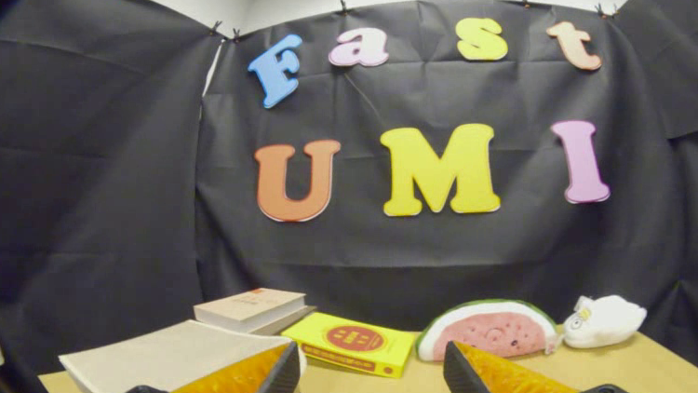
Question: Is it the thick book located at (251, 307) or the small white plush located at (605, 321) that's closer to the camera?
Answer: The small white plush

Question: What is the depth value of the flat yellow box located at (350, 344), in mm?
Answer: ~539 mm

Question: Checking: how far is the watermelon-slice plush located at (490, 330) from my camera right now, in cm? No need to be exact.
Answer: ~48 cm

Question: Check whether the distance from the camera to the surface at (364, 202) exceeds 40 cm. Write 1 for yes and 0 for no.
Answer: 1

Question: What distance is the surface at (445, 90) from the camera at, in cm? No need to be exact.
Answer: ~91 cm

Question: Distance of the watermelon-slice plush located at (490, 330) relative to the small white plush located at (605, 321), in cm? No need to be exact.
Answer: ~27 cm

